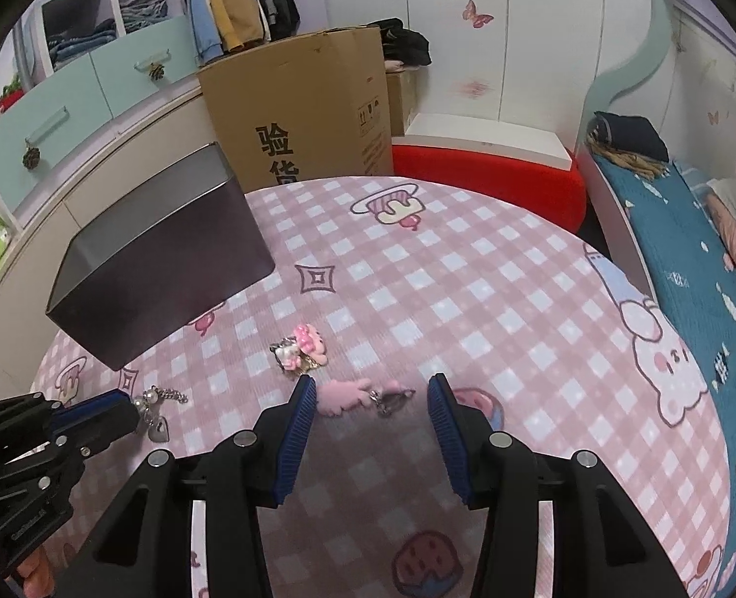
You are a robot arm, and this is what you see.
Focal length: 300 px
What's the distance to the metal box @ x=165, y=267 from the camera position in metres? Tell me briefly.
It's 0.137m away.
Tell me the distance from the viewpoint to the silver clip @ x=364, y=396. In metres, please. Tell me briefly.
The silver clip @ x=364, y=396 sits about 0.129m away.
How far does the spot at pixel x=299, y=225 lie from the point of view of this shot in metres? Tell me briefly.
Around 0.209m.
